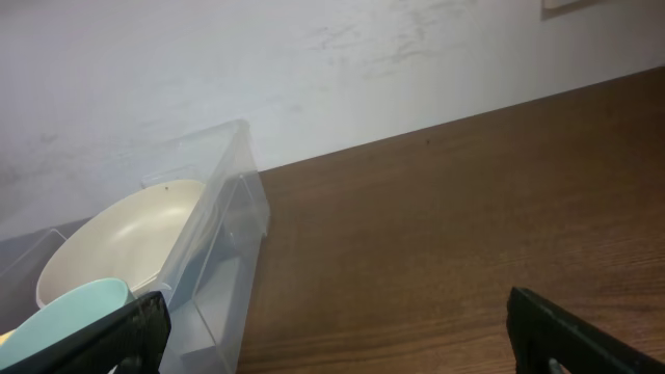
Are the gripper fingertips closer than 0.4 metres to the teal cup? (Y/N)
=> Y
